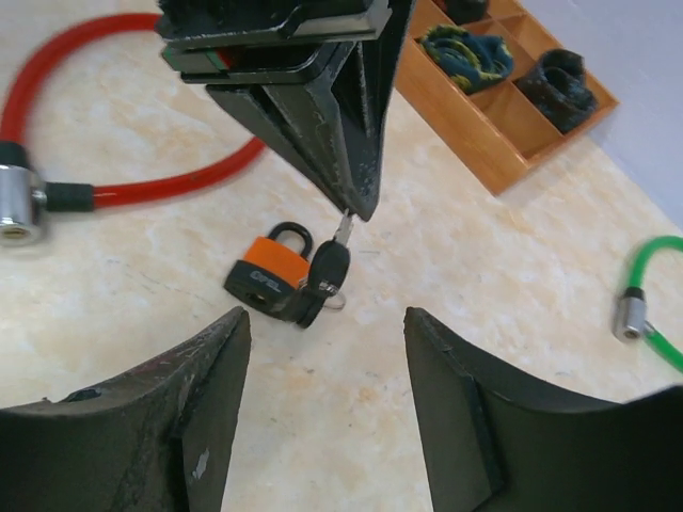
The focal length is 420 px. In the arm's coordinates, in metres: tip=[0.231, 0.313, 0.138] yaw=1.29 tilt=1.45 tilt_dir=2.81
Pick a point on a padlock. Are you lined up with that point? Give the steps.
Padlock: at (267, 276)
Going straight down, the gripper lands at: (257, 398)
Gap right in the picture ≈ -0.007 m, after correcting for the viewing angle (in raw pixels, the point is right of the landing spot)
Gap up in the picture ≈ 0.067 m
Picture right, in the arm's axes = (cos(yaw), sin(yaw)) = (cos(1.29), sin(1.29)) = (0.277, 0.961)
Picture up, in the arm's axes = (-sin(yaw), cos(yaw)) = (-0.961, 0.277)
Move = gap right · picture right + gap up · picture up = -0.007 · (0.277, 0.961) + 0.067 · (-0.961, 0.277) = (-0.066, 0.012) m
New position = tip + move = (0.231, 0.313) + (-0.066, 0.012) = (0.165, 0.325) m
Distance to move = √((-0.066)² + 0.012²) = 0.067 m
Lined up (within 0.02 m)? 0.067 ≥ 0.02, so no
